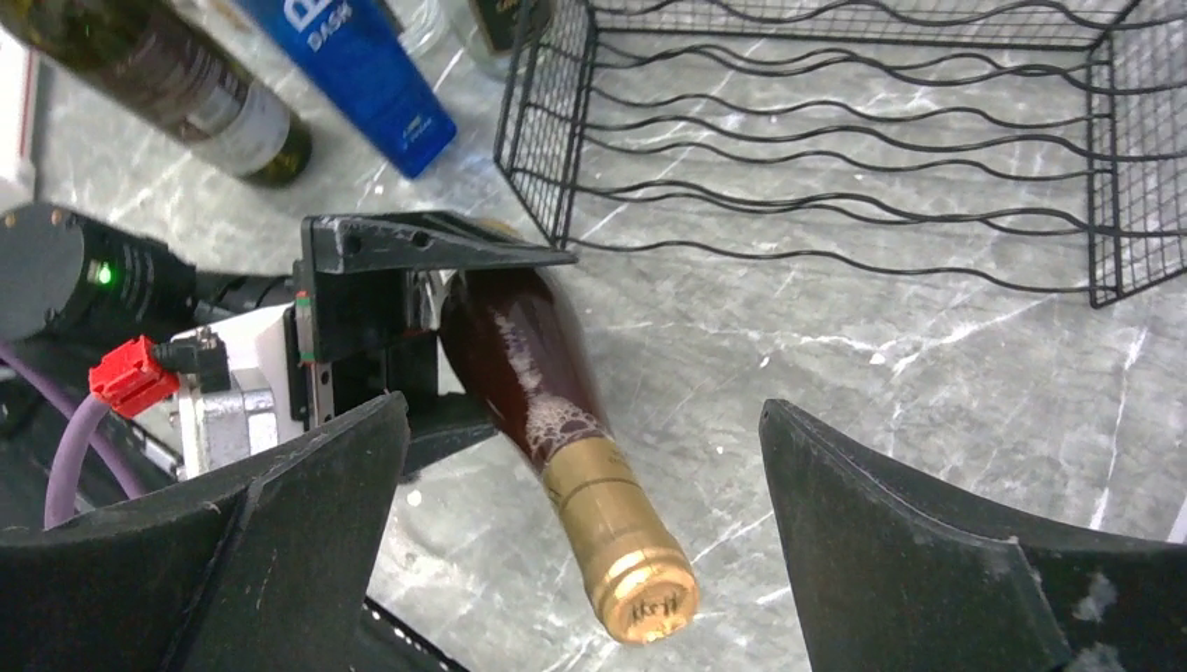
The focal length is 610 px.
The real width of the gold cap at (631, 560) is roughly 1 in.
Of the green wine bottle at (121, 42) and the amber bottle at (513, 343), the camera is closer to the amber bottle.
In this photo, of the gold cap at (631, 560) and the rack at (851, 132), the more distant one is the rack.
